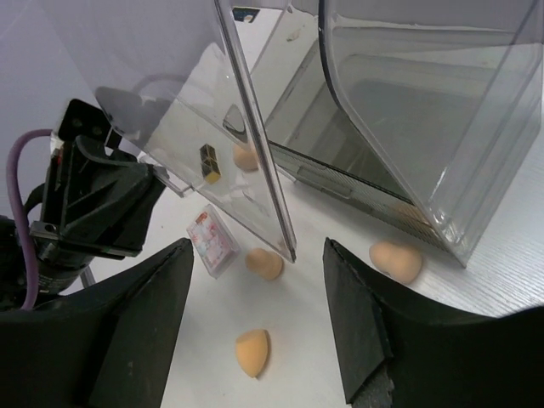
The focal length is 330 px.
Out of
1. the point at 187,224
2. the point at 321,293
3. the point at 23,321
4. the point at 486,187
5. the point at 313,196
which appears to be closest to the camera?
the point at 23,321

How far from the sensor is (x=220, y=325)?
0.482 meters

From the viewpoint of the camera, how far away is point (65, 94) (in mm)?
699

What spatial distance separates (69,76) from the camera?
69.0 cm

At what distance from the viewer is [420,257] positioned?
33.6 cm

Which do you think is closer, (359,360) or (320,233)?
(359,360)

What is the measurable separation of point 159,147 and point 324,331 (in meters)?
0.278

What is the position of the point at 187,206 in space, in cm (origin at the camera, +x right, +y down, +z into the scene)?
(-16.0, -0.6, 63.0)

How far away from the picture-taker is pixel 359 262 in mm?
114

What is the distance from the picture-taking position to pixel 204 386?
0.461 m

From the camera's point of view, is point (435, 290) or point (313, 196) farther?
point (313, 196)

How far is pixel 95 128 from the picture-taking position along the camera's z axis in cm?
31.9

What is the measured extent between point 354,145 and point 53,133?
1.122ft

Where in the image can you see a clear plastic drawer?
(187, 127)

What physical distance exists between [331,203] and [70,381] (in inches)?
15.76

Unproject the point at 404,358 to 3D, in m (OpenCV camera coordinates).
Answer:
(0.024, 0.027, 0.061)

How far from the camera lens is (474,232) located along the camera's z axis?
1.020 ft

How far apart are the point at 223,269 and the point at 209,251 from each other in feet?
0.129
